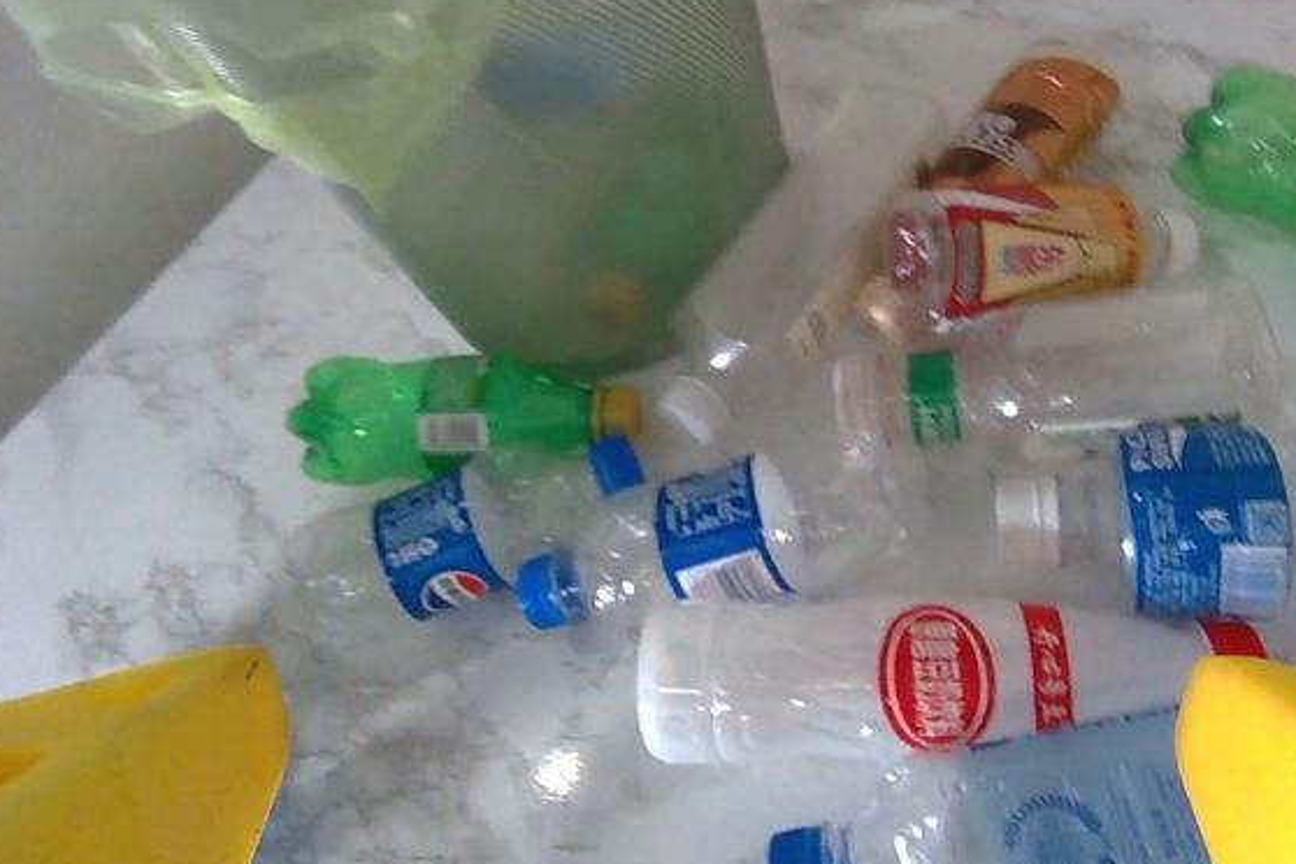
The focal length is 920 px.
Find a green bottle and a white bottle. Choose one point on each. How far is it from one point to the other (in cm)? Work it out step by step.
Green bottle: at (379, 421), depth ≈ 42.2 cm
White bottle: at (883, 677), depth ≈ 29.2 cm
Offset across the image ≈ 22.3 cm
Depth offset = 42.2 - 29.2 = 13.0 cm
Distance = √(offset across the image² + depth offset²) = √(22.3² + 13.0²) = 25.8 cm
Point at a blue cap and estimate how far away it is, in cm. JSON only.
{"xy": [797, 858], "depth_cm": 27.9}
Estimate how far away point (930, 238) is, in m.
0.366
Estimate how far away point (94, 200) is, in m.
0.669
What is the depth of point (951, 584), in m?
0.359
